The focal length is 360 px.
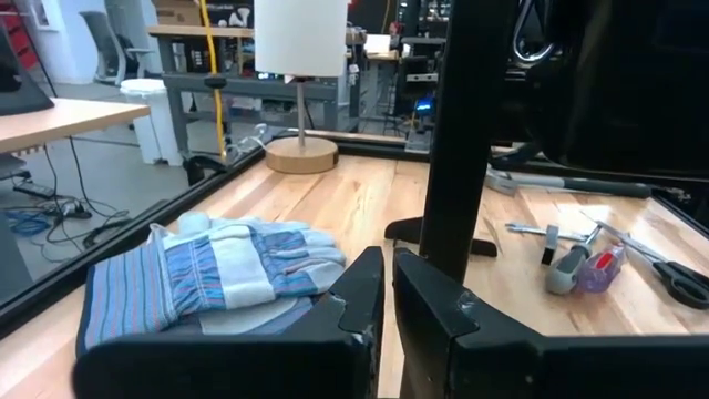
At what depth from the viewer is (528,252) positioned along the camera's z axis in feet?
1.505

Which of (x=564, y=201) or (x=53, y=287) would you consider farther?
(x=564, y=201)

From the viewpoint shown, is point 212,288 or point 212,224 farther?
point 212,224

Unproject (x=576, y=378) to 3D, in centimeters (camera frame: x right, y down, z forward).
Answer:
(2.2, 1.7, 3.5)

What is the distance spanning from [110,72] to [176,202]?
5.450 meters

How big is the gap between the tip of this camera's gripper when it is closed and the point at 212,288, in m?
0.285

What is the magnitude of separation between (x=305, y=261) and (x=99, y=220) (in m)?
2.482

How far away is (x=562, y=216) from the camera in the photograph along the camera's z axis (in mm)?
557

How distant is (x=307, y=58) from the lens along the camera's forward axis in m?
0.600

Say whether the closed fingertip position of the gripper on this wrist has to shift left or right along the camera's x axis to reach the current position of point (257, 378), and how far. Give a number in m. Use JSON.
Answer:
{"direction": "left", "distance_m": 0.020}

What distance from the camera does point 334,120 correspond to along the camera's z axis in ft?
8.316

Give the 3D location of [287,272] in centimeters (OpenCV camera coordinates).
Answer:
(-7.4, 7.3, 38.0)

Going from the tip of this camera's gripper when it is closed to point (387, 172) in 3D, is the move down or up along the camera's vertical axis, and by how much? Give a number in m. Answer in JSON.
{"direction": "up", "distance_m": 0.081}

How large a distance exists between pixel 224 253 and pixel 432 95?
0.407 m

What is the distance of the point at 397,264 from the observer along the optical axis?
0.095 metres

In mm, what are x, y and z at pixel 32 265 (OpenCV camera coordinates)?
(-1679, 320, 1833)

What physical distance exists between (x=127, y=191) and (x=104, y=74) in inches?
117.38

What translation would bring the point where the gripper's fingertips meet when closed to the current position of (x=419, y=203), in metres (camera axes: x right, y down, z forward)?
(0.091, -0.019, 0.482)

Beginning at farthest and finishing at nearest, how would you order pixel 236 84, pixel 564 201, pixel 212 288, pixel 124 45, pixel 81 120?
pixel 124 45 > pixel 236 84 > pixel 81 120 > pixel 564 201 > pixel 212 288

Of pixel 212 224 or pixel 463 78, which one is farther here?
pixel 212 224

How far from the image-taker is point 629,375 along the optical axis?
0.115 ft

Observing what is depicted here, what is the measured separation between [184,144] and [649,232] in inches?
136.45

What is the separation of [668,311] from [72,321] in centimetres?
58.7

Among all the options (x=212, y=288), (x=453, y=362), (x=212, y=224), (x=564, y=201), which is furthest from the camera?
(x=564, y=201)

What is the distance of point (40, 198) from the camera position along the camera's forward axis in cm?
254.6

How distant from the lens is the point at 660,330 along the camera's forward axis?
338 mm

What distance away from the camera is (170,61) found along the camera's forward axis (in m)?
2.922
